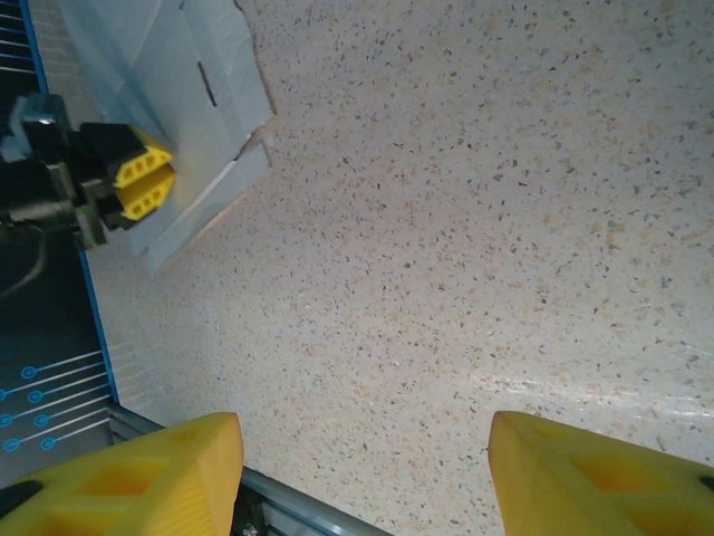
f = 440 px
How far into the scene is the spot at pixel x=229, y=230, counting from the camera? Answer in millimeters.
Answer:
363 mm
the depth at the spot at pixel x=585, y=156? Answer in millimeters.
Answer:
179 mm
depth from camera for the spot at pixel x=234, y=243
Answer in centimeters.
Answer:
36.0 cm
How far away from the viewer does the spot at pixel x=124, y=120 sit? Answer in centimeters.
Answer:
45.5 cm
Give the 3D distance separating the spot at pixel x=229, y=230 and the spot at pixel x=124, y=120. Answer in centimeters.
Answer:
20.8 cm
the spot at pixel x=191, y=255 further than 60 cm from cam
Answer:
no
